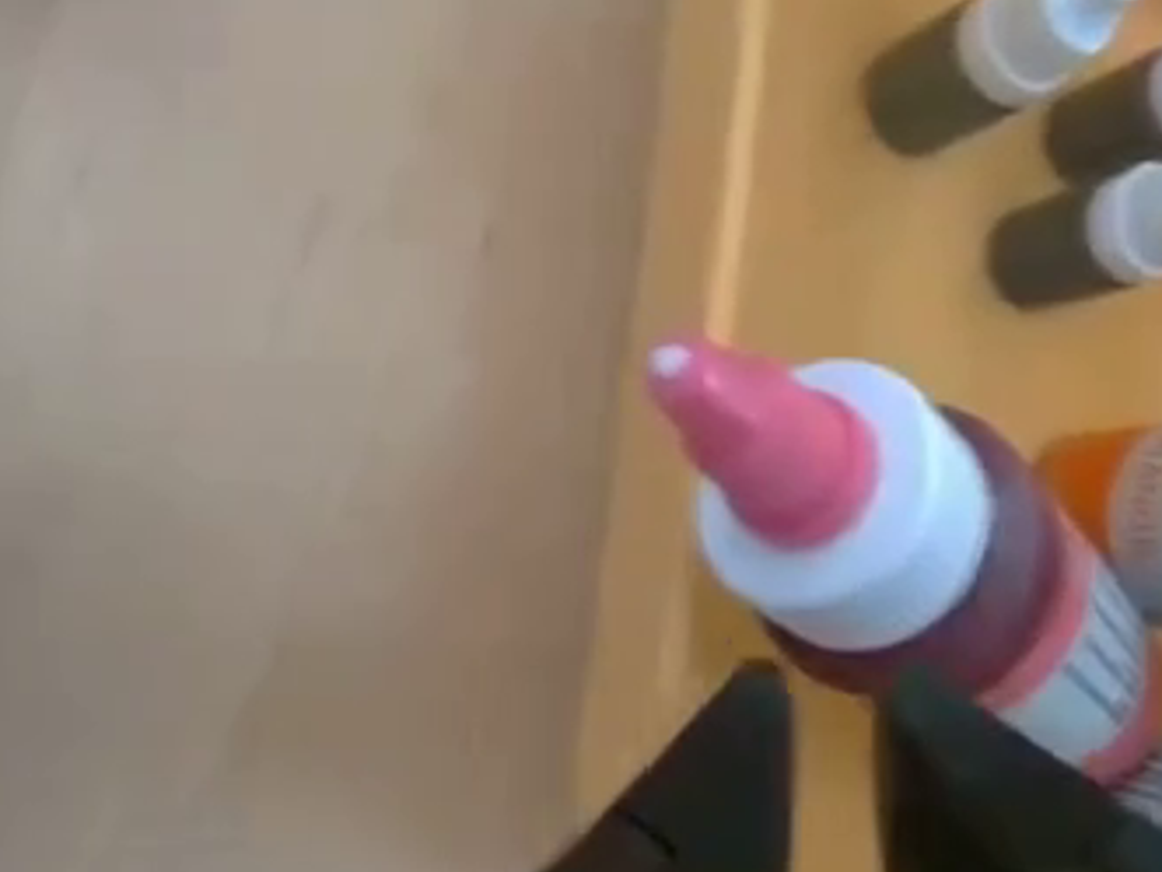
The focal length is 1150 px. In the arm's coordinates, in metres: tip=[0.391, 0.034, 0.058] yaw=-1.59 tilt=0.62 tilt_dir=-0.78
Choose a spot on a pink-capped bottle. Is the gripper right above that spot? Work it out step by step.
Pink-capped bottle: pixel (887, 537)
Spot straight below the gripper: (580, 698)
Error right in the picture ≈ 0.006 m
Error up in the picture ≈ 0.019 m
Picture right, in the arm's axes = (cos(yaw), sin(yaw)) = (cos(-1.59), sin(-1.59)) = (-0.019, -1.000)
Picture up, in the arm's axes = (-sin(yaw), cos(yaw)) = (1.000, -0.019)
Move = error right × picture right + error up × picture up = 0.006 × (-0.019, -1.000) + 0.019 × (1.000, -0.019) = (0.019, -0.006) m
Target = tip + move = (0.391, 0.034) + (0.019, -0.006) = (0.410, 0.028) m
Distance to move = √(0.019² + (-0.006)²) = 0.01992 m
Lined up (within 0.02 m)? 0.01992 < 0.02, so yes
